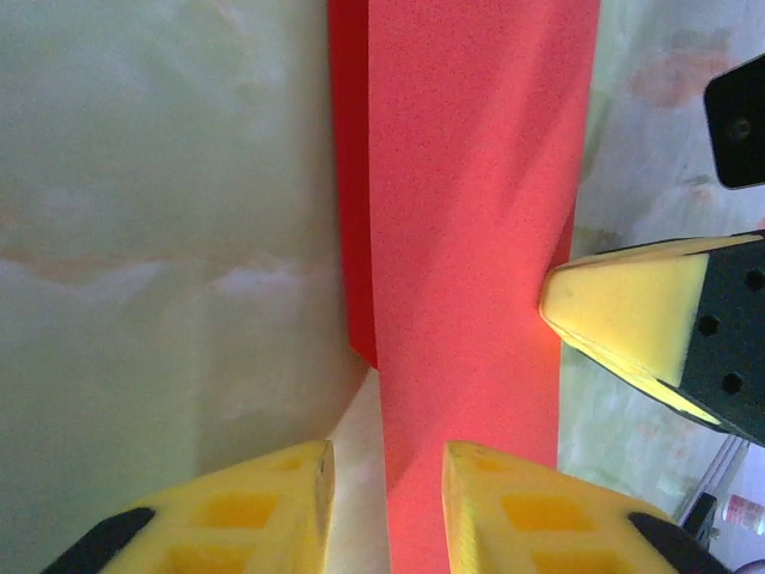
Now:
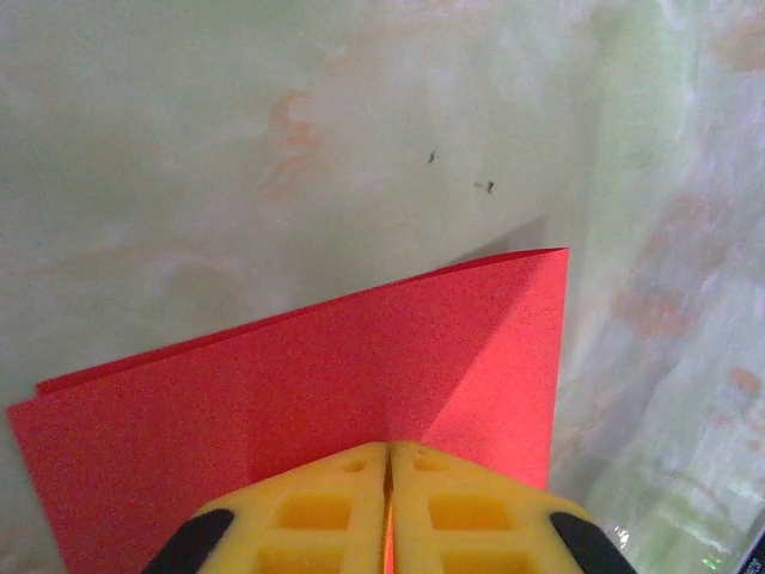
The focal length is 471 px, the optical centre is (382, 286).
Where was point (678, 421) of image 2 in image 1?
hidden
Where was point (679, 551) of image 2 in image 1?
hidden
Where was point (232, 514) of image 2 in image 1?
on the gripper
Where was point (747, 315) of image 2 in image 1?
hidden
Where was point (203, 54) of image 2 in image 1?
out of view
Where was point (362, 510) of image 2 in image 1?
on the gripper
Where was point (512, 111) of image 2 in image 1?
out of view
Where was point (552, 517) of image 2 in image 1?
on the gripper
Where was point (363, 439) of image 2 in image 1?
on the gripper
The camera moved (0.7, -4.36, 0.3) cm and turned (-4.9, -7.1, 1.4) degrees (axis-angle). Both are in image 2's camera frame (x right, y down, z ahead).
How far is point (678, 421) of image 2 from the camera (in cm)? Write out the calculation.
Match in image 1: hidden, so can't triangulate
Depth by eye ~ 19.3 cm
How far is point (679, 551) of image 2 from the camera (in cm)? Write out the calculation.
Match in image 1: hidden, so can't triangulate
Depth by eye ~ 23.7 cm
